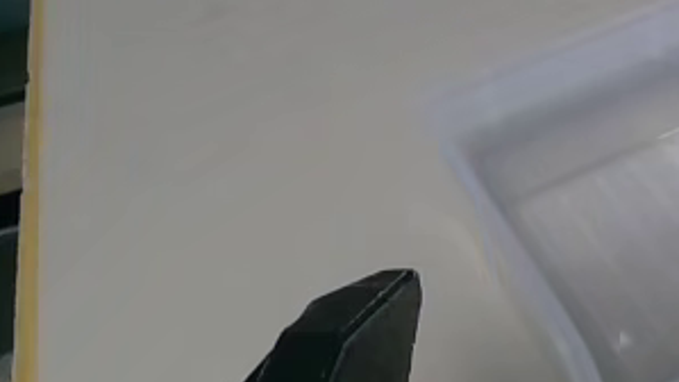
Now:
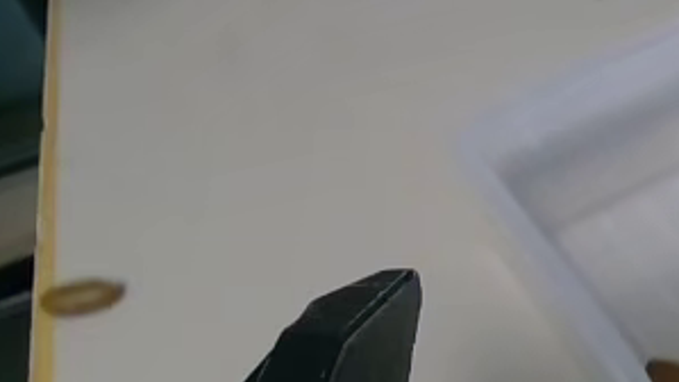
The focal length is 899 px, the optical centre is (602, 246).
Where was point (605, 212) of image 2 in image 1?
[561, 187]
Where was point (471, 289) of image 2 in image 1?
[432, 254]
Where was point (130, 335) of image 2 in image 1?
[111, 284]
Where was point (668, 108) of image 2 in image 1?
[626, 91]
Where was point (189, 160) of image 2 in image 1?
[170, 118]
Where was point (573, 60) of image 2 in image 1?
[541, 38]
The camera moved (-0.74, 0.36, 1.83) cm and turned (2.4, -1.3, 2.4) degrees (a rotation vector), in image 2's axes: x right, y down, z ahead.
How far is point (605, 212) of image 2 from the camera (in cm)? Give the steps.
In image 1: (561, 187)
Lens distortion: small
Without the rotation = (561, 187) rotated by (-2.4, 1.3, -2.4) degrees = (580, 226)
Disparity in x = 580 - 605 = -25 px
Pixels from centre = 580 - 602 = -22 px
Depth = (focal length * move right - pixels from centre * move ahead) / disparity = (899 * (-0.74) - (-22) * 1.83) / (-25) = (-665.26 - (-40.26)) / (-25) = -625 / (-25) = 25.0 cm
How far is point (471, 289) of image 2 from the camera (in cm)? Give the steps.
In image 1: (432, 254)
Lens distortion: small
Without the rotation = (432, 254) rotated by (-2.4, 1.3, -2.4) degrees = (454, 298)
Disparity in x = 454 - 471 = -17 px
Pixels from centre = 454 - 602 = -148 px
Depth = (focal length * move right - pixels from centre * move ahead) / disparity = (899 * (-0.74) - (-148) * 1.83) / (-17) = (-665.26 - (-270.84)) / (-17) = -394.42 / (-17) = 23.2 cm
